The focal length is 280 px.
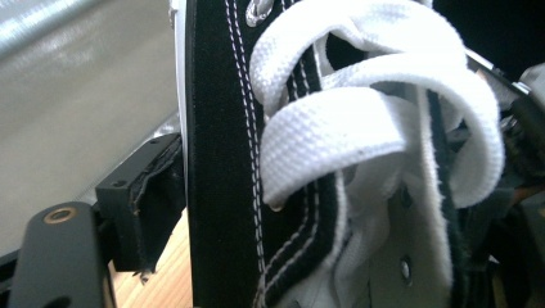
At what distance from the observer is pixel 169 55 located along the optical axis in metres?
0.35

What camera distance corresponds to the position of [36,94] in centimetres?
30.4

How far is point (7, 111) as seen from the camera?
29.2 cm

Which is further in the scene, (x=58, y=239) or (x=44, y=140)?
(x=44, y=140)

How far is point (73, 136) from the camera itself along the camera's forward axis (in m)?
0.30

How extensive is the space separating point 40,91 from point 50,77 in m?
0.02

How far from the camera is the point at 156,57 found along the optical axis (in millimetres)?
349

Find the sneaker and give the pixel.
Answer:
(225, 159)

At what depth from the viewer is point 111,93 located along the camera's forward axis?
1.053 feet

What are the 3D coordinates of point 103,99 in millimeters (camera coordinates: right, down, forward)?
(-193, -63, 316)

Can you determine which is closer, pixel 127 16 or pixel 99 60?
pixel 99 60

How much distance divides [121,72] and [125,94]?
3.1 cm

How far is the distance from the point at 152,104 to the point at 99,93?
6.0cm

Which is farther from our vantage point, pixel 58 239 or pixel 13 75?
pixel 13 75

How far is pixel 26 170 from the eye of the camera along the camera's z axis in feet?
0.90

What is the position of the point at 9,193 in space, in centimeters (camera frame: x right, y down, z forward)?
(-25.2, 3.7, 26.6)

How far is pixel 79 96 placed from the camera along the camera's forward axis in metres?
0.31
